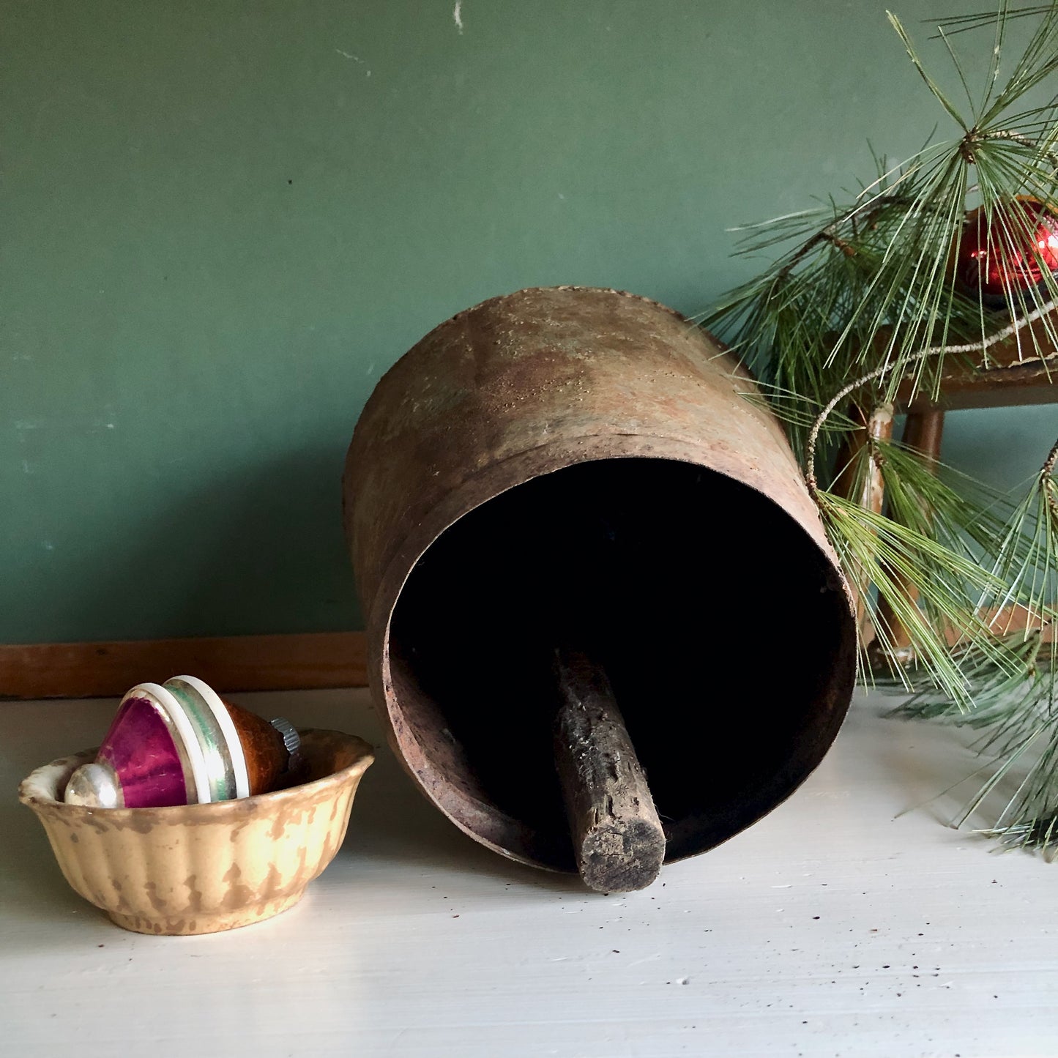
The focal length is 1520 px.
the glass christmas ornament located at (x=182, y=750) vs the spot at (x=151, y=614), which is further away
(1) the glass christmas ornament located at (x=182, y=750) (2) the spot at (x=151, y=614)

(2)

the weathered wood peg vs the spot at (x=673, y=513), which is further away
(1) the spot at (x=673, y=513) (2) the weathered wood peg

(1)

the spot at (x=1, y=852) vs the yellow ceramic bowl, which is further away
(1) the spot at (x=1, y=852) (2) the yellow ceramic bowl

(1)

How far off is the spot at (x=1001, y=876) from whoever took this picture?
(1) 29.3 inches (2) 13.5 inches (3) 19.9 inches

(3)

